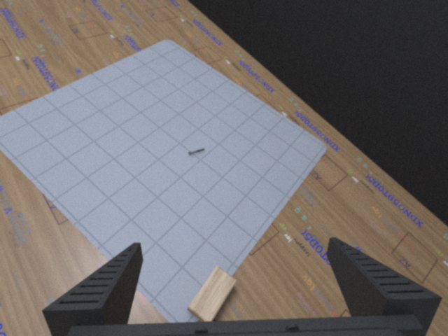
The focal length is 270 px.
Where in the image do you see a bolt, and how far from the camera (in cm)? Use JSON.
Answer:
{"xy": [196, 151], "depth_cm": 39.9}

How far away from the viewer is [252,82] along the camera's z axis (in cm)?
51.9

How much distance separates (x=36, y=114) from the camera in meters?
0.391

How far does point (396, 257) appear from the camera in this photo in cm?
36.6

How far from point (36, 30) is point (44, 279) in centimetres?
45.6

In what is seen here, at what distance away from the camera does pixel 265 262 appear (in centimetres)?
33.1

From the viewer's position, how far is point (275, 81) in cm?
53.3

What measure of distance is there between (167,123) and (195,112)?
53mm

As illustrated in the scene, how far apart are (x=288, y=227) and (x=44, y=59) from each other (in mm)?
487

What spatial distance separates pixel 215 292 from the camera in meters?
0.278

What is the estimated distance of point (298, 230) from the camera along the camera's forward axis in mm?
362

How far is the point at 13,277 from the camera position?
277 mm

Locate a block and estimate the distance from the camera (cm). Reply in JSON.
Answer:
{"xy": [212, 294], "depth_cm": 27.7}

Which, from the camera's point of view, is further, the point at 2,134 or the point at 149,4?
the point at 149,4

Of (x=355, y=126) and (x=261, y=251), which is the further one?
(x=355, y=126)

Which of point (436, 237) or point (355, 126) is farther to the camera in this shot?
point (355, 126)

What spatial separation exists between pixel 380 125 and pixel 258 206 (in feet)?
1.650

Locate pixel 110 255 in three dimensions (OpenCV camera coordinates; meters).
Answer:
(-0.129, 0.100, 0.303)

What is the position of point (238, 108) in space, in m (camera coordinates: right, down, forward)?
(0.025, -0.105, 0.470)
